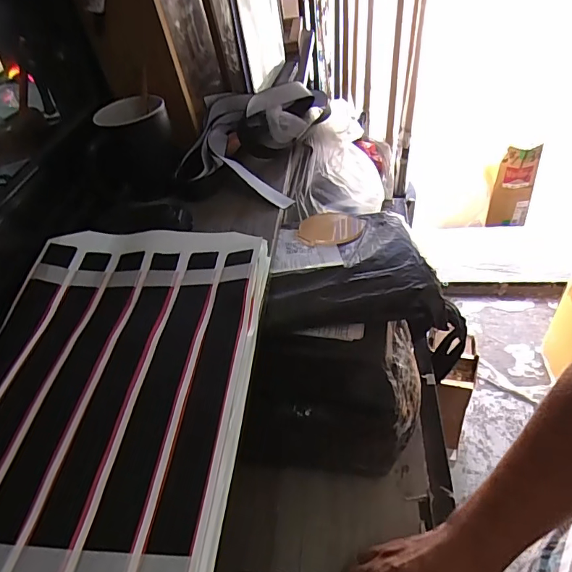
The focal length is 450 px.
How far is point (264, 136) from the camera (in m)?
0.55
